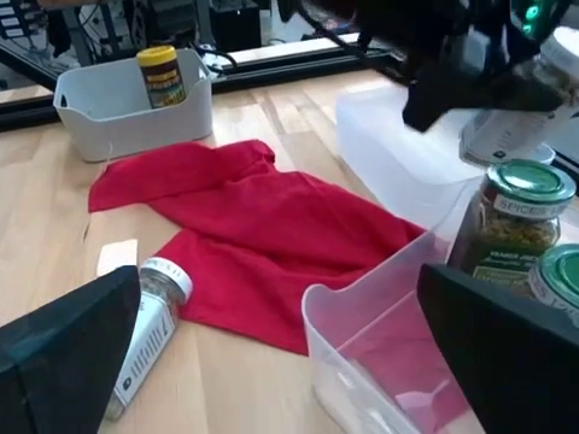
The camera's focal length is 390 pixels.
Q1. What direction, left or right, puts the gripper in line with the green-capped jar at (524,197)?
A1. Right.

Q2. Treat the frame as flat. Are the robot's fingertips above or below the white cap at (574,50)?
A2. Below.

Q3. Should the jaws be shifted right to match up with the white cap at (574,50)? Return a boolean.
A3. True

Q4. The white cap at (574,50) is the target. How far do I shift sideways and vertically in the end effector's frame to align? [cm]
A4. 18.1 centimeters right, then 6.7 centimeters up.

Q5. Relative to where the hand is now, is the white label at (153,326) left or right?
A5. Left.

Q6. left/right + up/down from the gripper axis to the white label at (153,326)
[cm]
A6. 7.1 centimeters left, then 10.7 centimeters down.

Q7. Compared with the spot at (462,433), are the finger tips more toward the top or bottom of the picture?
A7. Top.

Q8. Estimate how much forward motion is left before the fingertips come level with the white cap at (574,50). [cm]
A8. Around 14.9 centimeters.

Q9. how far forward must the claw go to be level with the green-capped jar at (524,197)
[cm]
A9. Around 11.2 centimeters.

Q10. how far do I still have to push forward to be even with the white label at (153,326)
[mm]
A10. Around 129 millimeters.

